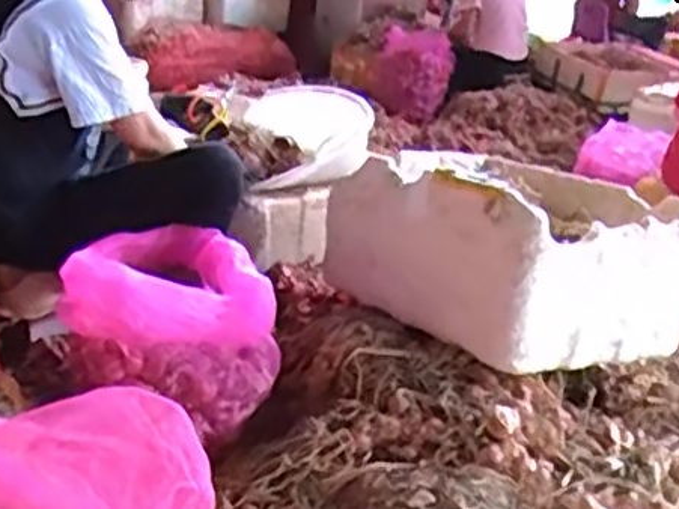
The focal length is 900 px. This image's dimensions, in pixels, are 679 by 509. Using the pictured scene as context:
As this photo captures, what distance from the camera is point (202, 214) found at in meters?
1.67

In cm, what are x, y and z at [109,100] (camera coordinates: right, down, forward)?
(-40.7, -27.3, 160.1)

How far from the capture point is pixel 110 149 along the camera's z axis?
1.98m

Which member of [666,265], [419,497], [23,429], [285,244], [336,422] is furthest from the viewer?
[285,244]

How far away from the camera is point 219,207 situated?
1.66 meters

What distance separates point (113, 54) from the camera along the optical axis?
1683mm

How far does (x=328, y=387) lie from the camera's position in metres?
1.44

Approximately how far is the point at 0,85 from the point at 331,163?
0.66 meters

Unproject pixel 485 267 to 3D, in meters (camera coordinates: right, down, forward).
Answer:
(0.232, 0.020, 1.436)

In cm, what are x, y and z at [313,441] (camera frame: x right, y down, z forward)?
(-3.8, 27.8, 133.8)

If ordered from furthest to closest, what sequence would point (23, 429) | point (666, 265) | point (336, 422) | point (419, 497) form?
point (666, 265)
point (336, 422)
point (419, 497)
point (23, 429)

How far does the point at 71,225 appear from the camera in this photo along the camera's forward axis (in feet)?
5.23

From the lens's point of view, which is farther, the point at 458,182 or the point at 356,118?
the point at 356,118

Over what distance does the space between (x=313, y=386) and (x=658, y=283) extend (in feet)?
2.00

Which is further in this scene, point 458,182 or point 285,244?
point 285,244

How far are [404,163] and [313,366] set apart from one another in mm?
541

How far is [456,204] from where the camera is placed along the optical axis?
1.48 metres

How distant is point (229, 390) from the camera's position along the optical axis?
1390mm

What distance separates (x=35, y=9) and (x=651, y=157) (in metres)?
1.81

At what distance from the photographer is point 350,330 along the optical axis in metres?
1.49

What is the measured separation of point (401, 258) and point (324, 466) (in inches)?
17.27

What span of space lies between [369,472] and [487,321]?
0.32m

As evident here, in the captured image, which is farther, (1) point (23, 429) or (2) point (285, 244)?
(2) point (285, 244)
